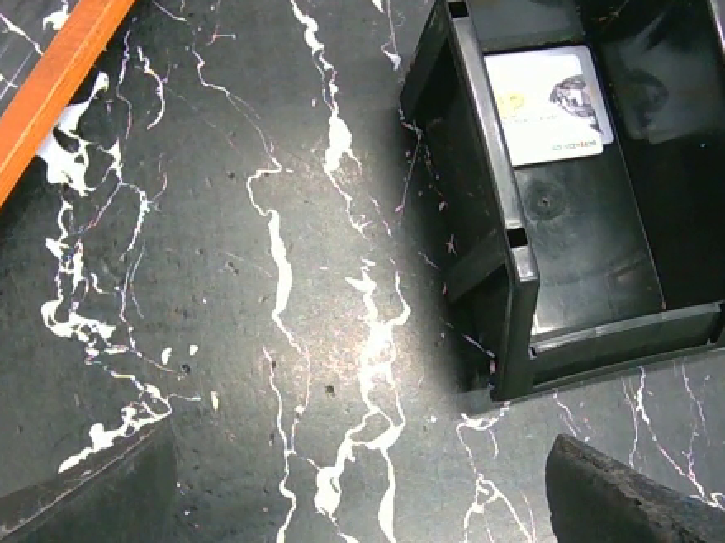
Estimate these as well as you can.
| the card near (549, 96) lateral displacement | 9.1 cm right |
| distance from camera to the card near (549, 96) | 32.2 cm |
